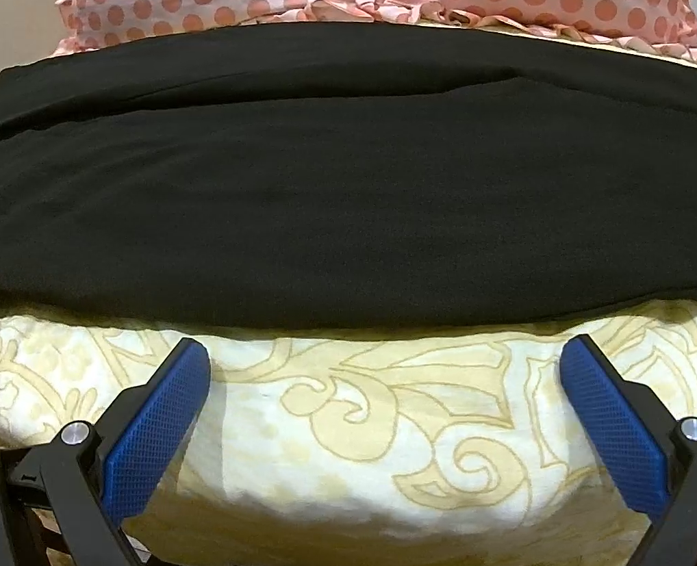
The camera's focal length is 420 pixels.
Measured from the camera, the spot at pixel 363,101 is 228 mm away.
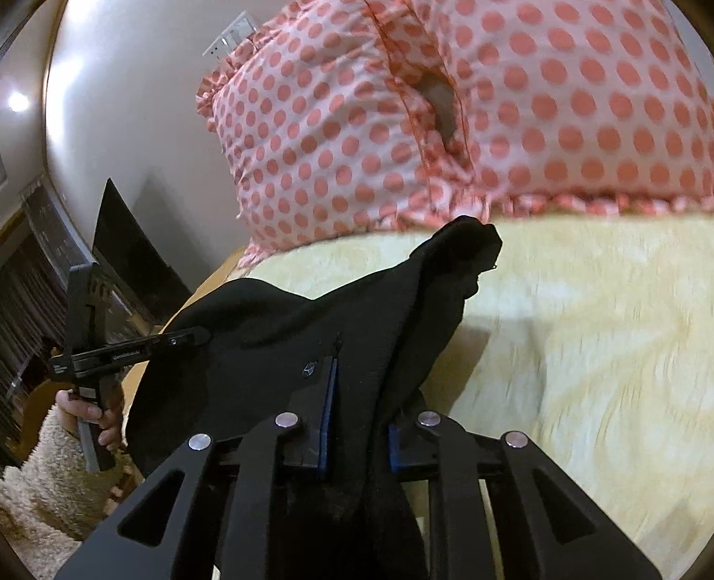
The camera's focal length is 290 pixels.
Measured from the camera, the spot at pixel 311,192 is 432 mm away.
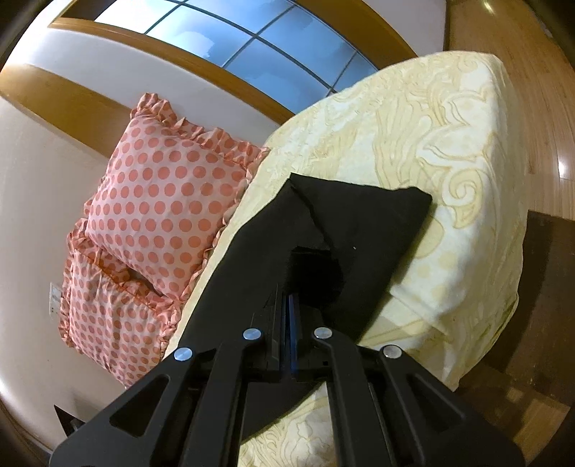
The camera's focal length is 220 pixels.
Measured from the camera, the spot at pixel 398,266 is 95 mm away.
